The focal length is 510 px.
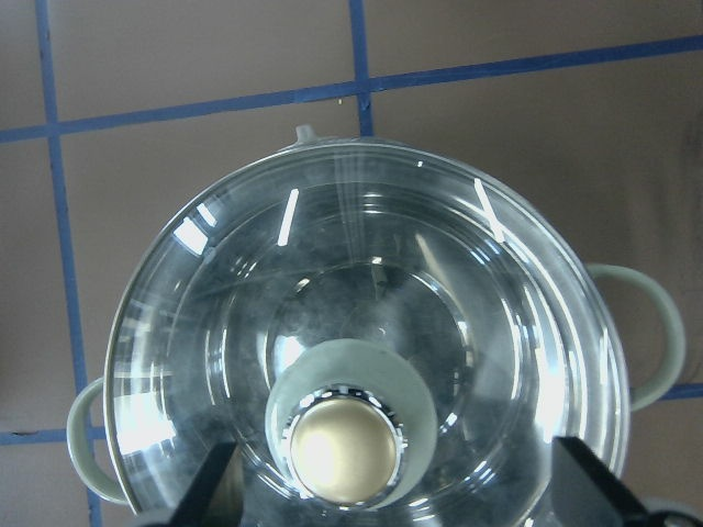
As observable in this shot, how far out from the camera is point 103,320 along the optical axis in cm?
39.2

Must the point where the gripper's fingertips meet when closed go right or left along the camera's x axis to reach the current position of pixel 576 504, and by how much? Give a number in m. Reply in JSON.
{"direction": "right", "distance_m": 0.045}

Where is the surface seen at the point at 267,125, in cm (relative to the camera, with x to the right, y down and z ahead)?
(-6.7, -10.0, 37.7)

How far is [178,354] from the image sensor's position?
27.6cm

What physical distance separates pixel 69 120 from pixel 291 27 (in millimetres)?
186

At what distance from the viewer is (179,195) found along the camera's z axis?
0.384 metres

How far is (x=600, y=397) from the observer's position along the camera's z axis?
0.757ft

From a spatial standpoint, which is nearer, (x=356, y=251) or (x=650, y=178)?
(x=356, y=251)

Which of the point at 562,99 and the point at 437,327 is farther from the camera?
the point at 562,99

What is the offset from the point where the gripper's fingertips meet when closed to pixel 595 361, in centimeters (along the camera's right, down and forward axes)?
(9.7, -1.4, 7.1)

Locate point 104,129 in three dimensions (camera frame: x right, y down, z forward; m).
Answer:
(-0.195, -0.101, 0.389)

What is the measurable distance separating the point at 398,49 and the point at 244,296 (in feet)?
0.683

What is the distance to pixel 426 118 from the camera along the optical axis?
36.4cm

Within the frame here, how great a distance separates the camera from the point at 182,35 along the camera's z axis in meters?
0.382

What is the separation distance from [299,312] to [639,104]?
0.273 metres

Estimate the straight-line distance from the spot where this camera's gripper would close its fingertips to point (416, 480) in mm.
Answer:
45

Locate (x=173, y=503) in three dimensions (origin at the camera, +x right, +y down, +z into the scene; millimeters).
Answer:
(-94, 124, 258)

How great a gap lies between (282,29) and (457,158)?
0.161 meters

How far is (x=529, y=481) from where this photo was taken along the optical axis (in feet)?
0.854

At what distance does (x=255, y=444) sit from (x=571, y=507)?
0.216m

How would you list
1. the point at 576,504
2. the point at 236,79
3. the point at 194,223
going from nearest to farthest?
1. the point at 576,504
2. the point at 194,223
3. the point at 236,79

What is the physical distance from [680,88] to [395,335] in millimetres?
259

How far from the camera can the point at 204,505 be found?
112mm

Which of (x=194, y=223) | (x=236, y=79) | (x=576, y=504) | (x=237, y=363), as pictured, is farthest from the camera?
(x=236, y=79)

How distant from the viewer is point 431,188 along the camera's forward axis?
9.74 inches

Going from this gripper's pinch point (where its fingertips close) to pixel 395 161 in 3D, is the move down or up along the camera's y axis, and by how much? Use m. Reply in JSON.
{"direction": "up", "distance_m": 0.107}

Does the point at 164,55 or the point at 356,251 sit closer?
the point at 356,251
